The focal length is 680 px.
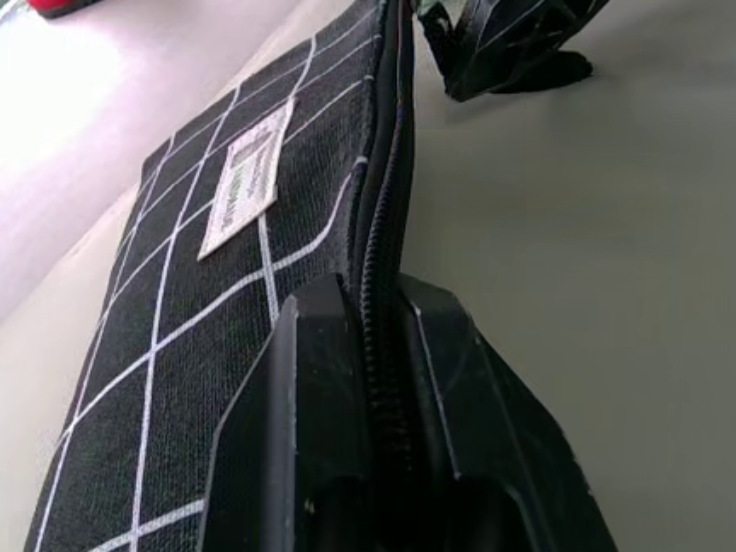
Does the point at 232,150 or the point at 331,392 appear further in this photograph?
the point at 232,150

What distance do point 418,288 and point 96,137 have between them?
0.821 feet

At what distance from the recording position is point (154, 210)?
0.638 ft

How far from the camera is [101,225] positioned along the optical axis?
0.233 metres

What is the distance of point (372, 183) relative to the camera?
0.370ft

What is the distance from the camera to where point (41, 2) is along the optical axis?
0.401 m

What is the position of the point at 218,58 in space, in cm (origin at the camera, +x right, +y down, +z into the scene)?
(-6.9, -10.0, 30.0)

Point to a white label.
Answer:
[246,176]

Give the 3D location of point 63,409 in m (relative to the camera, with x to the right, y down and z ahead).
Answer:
(-0.081, 0.036, 0.171)

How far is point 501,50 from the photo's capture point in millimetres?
185

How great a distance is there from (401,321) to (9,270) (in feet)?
0.677

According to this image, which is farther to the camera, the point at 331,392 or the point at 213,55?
the point at 213,55

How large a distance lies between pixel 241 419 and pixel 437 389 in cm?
2.0

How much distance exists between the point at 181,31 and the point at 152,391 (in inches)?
10.87

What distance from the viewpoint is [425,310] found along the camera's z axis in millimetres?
79

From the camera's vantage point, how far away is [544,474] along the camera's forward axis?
0.064 metres

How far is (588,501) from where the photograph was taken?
0.210 ft

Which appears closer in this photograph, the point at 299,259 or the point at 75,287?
the point at 299,259
